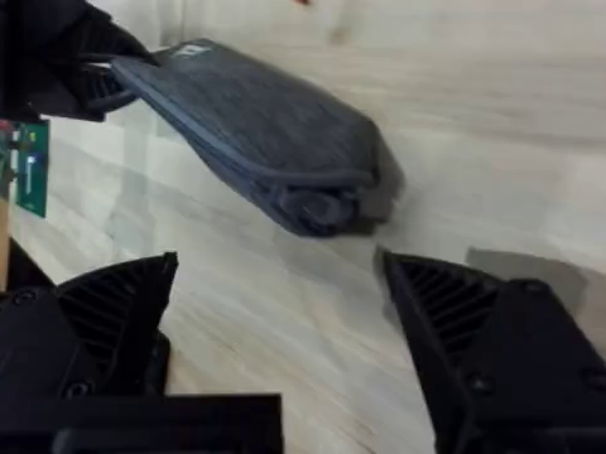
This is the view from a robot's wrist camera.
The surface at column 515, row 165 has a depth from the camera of 0.23m.
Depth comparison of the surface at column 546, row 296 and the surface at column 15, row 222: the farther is the surface at column 15, row 222.
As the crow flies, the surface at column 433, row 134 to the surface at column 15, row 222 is 0.85m.
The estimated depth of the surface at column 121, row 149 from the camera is 0.53m.
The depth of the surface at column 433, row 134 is 0.26m.
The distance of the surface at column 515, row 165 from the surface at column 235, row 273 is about 0.23m.
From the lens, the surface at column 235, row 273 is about 0.39m away.
